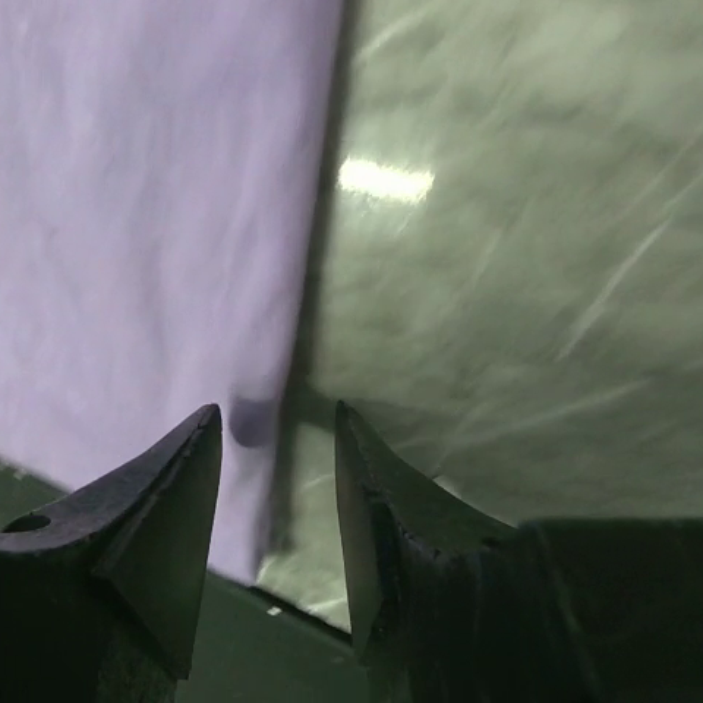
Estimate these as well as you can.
[request] Would you say the lavender cloth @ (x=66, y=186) is left or right of the gripper?
[reply] left
[request] what's the forward distance to the lavender cloth from the fingertips along the tool axis
A rough figure will do.
[reply] 5 cm
